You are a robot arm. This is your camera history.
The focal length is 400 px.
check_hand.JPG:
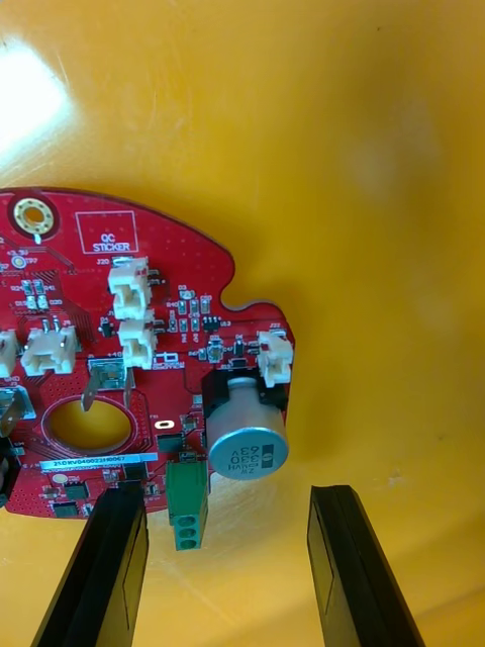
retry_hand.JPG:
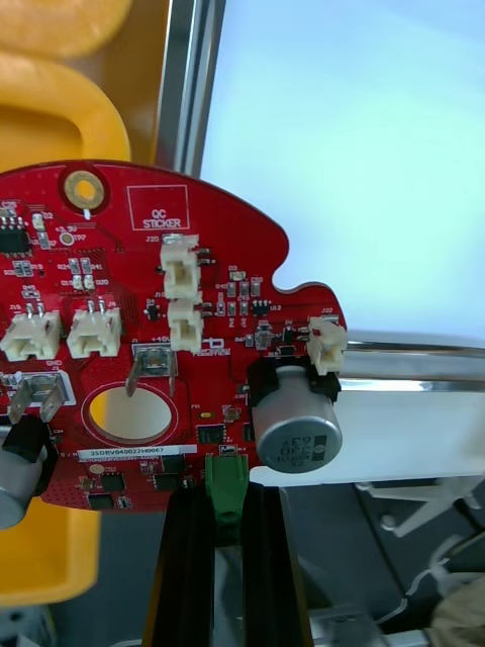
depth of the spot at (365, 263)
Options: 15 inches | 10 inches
10 inches
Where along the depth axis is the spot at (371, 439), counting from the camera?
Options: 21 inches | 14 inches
14 inches
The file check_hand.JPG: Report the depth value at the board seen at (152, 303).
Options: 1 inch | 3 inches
3 inches
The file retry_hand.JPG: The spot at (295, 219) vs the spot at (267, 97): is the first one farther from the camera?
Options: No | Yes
Yes
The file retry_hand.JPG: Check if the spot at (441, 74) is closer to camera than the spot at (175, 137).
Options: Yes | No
No
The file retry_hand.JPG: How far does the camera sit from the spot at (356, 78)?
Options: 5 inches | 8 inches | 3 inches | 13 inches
8 inches
